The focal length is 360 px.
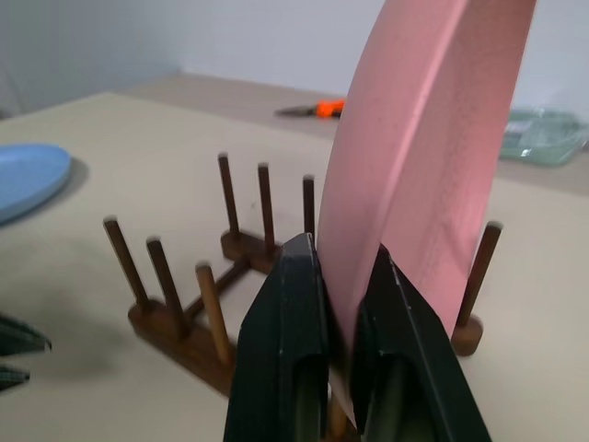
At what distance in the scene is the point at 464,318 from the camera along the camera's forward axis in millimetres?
222

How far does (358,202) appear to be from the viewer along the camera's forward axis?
0.062 m

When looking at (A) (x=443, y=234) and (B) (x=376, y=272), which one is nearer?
(B) (x=376, y=272)

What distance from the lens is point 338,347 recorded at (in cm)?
6.6

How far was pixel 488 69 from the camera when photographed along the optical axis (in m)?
0.153

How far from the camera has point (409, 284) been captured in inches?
2.66

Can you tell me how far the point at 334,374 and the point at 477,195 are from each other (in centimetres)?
15.2

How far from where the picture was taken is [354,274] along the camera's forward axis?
0.204ft

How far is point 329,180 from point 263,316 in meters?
0.030

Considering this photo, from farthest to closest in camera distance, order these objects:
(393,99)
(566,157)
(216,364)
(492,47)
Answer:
(566,157)
(216,364)
(492,47)
(393,99)

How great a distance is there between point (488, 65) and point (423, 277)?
0.326 ft

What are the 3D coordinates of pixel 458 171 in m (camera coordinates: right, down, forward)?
(0.082, -0.024, 0.175)

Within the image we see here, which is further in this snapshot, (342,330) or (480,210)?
(480,210)

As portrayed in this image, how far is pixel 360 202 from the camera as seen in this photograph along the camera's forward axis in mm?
62

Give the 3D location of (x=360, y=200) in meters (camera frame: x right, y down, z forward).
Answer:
(0.012, -0.004, 0.062)

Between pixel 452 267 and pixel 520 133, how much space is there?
0.345 meters

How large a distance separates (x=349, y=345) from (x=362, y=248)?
18mm

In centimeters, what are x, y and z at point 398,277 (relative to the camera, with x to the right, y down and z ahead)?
(2.1, 1.1, 6.9)

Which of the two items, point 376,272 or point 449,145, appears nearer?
point 376,272

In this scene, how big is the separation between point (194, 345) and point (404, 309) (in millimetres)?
197

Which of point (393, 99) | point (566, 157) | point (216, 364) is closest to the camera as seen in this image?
point (393, 99)

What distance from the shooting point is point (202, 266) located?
176mm

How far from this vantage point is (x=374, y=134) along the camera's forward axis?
62 millimetres
